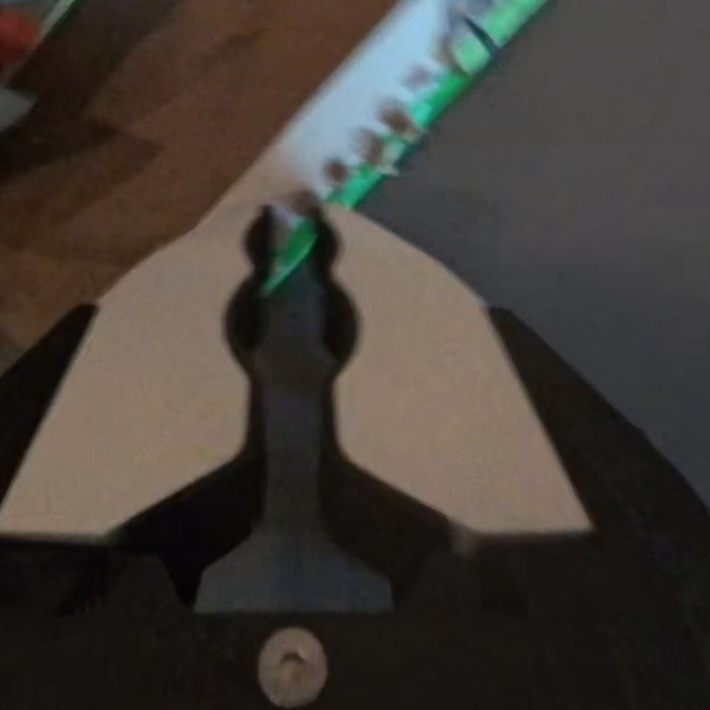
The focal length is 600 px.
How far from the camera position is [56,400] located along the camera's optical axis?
7.7 cm

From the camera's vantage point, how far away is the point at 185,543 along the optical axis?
0.236ft

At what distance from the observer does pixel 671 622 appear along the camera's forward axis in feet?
0.214

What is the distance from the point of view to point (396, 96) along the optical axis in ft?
0.456

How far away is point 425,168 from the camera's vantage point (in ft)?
0.478

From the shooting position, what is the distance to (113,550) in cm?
6.5

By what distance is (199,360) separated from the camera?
85 mm

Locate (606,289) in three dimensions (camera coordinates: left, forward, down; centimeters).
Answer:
(-6.0, 15.3, -1.8)

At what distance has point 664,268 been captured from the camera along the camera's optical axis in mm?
152

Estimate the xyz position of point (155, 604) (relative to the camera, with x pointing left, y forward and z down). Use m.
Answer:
(0.019, 0.060, 0.023)

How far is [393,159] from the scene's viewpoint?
0.472ft
